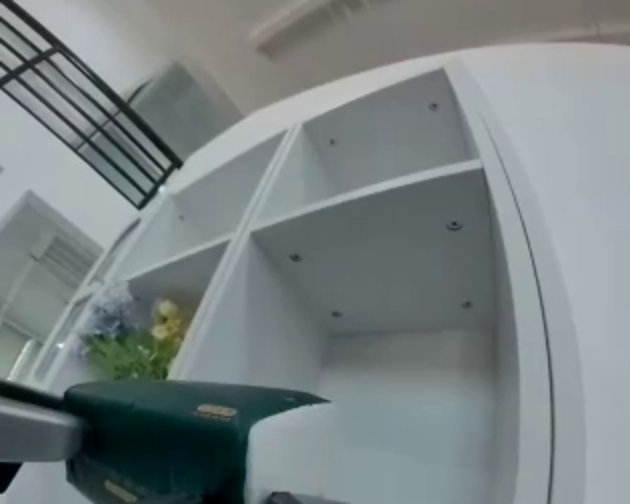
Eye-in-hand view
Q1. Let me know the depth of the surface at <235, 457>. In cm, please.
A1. 8.2 centimetres

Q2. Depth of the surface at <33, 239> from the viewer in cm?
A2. 208.8 centimetres

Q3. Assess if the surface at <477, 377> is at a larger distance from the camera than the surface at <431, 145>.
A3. no

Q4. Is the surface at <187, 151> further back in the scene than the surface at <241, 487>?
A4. yes

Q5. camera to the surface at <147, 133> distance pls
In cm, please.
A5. 271.1 centimetres

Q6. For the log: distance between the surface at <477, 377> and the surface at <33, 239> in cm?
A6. 325.5 centimetres

